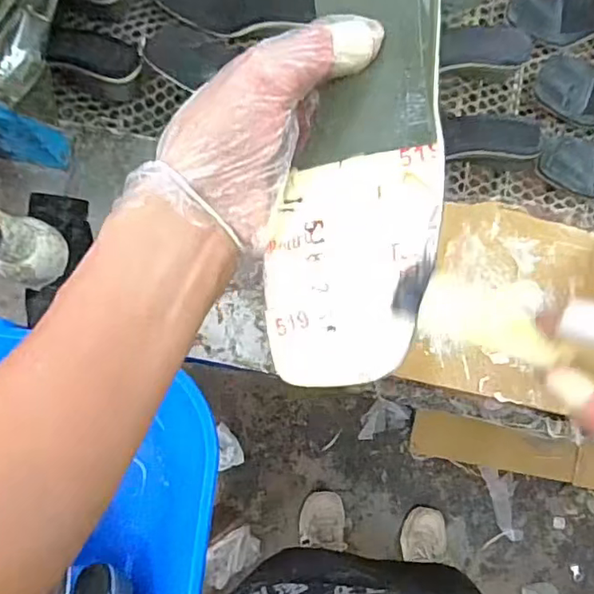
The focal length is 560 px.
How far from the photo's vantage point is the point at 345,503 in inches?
49.23

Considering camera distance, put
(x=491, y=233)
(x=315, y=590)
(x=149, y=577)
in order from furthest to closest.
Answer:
(x=149, y=577)
(x=491, y=233)
(x=315, y=590)

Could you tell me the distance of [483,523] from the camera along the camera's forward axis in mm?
1219

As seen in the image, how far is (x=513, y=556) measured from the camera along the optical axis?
3.957 ft

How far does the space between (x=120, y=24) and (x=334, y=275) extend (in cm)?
63.1

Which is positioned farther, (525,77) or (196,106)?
(525,77)

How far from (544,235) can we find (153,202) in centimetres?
45.0

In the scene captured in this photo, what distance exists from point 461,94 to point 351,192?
537mm

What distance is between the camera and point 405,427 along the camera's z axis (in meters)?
1.286

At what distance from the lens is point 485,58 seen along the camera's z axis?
709 millimetres

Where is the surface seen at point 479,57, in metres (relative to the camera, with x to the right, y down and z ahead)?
(0.228, -0.288, 0.711)

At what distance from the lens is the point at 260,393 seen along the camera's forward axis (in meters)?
1.313

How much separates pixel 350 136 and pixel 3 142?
0.509 metres

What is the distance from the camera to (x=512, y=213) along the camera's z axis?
0.570 metres

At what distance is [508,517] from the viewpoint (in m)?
1.222

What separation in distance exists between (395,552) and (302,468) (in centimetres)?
29.0

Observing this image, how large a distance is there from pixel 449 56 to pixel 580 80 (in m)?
0.163

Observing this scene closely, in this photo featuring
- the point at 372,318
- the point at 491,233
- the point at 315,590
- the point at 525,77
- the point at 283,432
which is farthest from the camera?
the point at 283,432

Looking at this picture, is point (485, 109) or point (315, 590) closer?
point (315, 590)

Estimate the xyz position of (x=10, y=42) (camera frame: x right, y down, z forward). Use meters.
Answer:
(-0.239, -0.211, 0.549)

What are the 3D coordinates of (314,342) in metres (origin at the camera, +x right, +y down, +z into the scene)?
(0.009, 0.022, 0.251)

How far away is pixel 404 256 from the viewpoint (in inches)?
9.14

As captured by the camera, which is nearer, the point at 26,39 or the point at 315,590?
the point at 315,590
